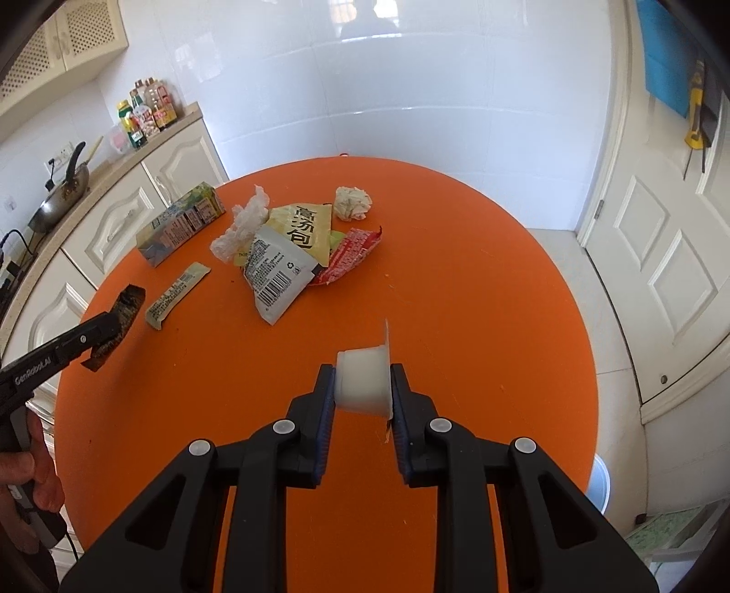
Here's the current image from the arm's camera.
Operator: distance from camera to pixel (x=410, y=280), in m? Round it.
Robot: 0.20 metres
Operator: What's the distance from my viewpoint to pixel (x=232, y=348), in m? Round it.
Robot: 0.19 metres
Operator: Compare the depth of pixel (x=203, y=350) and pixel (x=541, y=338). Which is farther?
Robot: Pixel (x=203, y=350)
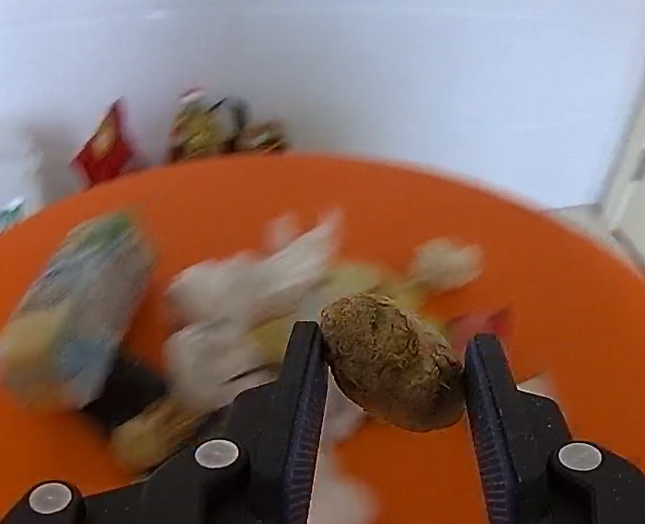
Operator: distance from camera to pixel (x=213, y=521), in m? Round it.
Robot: 0.07 metres
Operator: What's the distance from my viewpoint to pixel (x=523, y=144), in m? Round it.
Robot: 1.24 metres
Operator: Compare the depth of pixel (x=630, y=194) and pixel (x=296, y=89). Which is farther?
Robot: Pixel (x=630, y=194)
